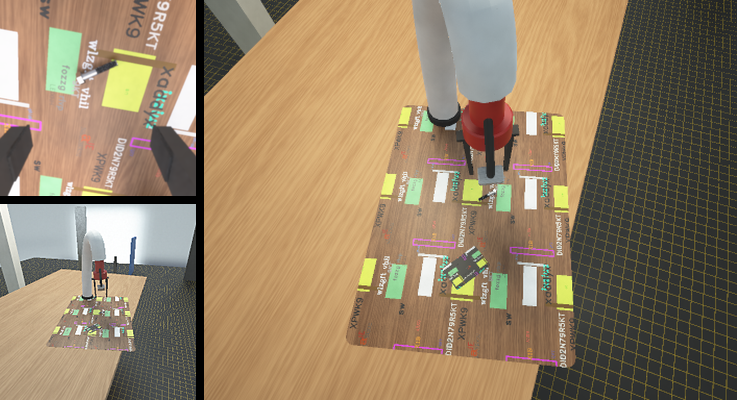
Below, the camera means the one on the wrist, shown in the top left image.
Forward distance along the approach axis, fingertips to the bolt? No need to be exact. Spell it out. eleven centimetres
